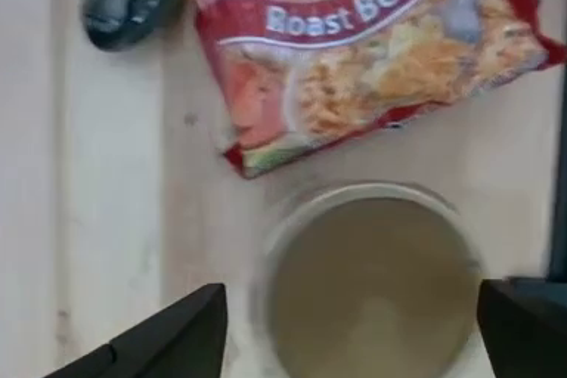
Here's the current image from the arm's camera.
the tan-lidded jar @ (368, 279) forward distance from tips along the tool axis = 0.008 m
